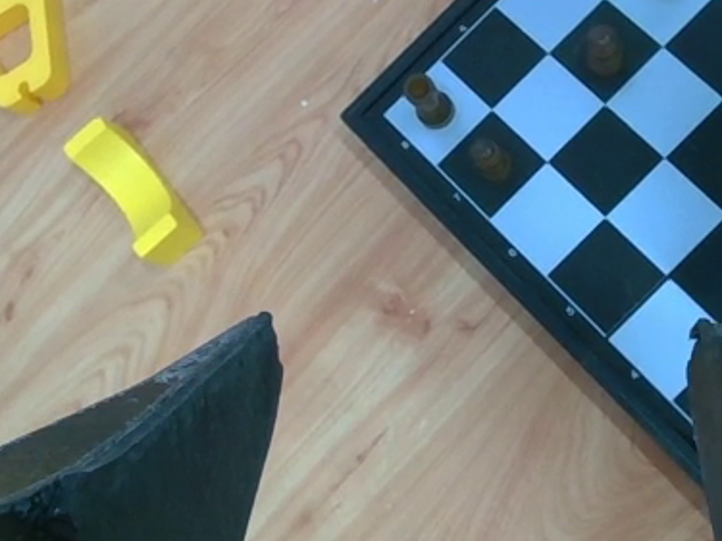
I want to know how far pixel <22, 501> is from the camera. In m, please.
0.076 m.
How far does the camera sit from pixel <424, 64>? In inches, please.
15.0 in.
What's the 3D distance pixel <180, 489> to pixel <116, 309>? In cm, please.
34.8 cm.
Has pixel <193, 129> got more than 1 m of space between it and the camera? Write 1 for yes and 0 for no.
0
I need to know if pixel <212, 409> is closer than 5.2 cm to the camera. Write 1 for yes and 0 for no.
0
